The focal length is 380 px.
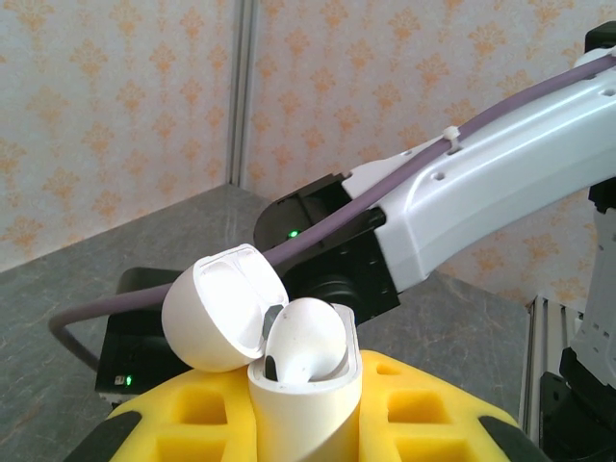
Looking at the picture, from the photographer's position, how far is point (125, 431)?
63 millimetres

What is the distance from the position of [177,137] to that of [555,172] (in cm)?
73.2

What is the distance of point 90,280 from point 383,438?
60.6 centimetres

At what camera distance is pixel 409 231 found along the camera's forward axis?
0.184 metres

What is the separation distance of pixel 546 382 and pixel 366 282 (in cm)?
48.5

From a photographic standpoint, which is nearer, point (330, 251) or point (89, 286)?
point (330, 251)

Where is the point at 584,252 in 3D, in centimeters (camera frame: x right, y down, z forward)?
(48.8, 3.6, 65.0)

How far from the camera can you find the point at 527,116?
0.618ft

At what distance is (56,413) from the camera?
38.8 centimetres

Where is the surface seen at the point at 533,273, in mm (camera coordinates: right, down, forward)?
(432, 79, 705)

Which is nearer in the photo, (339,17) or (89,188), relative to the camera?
(89,188)

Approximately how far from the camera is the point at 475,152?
0.187 meters

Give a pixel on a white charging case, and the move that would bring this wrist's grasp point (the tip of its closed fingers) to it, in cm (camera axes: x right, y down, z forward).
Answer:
[306, 395], offset (-0.1, -0.8, -3.3)

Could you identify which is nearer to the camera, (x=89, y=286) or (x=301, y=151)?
(x=89, y=286)

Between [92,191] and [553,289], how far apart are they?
2.810 ft

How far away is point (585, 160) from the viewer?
19.2 centimetres

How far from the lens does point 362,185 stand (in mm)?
210

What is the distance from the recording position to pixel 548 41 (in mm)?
578
